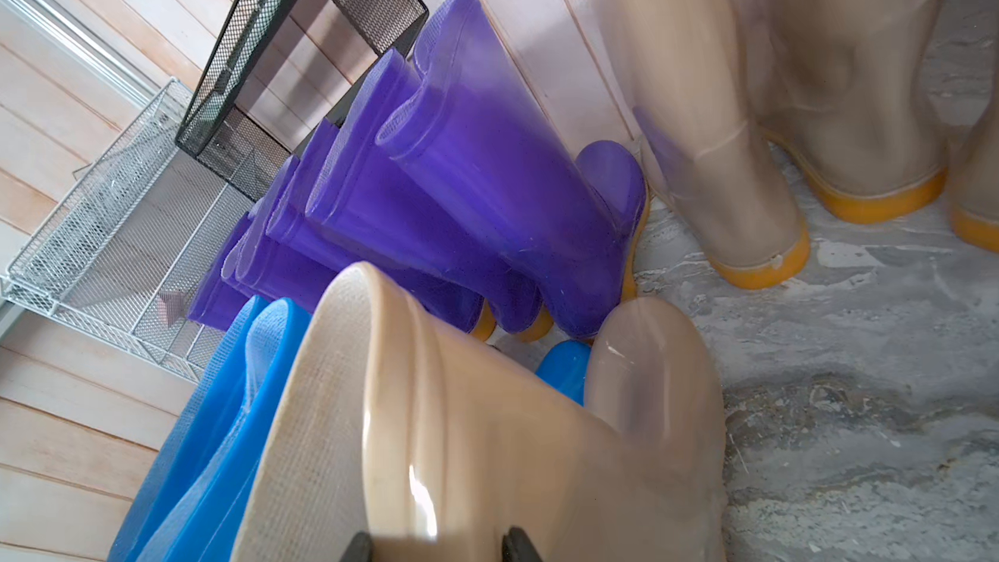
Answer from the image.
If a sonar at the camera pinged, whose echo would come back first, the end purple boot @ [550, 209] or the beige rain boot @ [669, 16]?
The beige rain boot.
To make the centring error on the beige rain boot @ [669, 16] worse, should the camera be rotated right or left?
Left.
